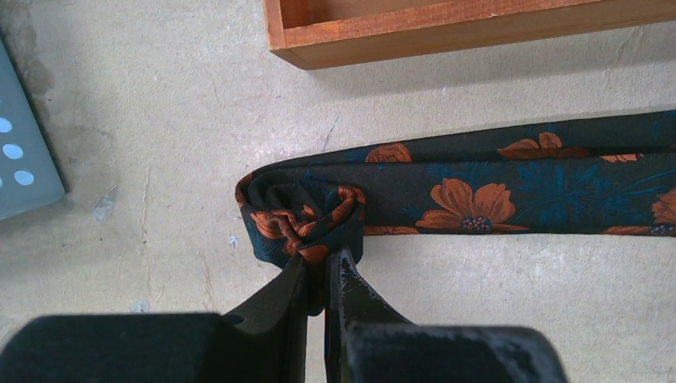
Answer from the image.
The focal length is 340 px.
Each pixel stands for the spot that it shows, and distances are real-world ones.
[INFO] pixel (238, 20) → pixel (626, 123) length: 18.9 centimetres
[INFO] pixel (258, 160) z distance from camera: 18.6 centimetres
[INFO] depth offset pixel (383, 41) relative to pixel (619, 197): -2.2 centimetres
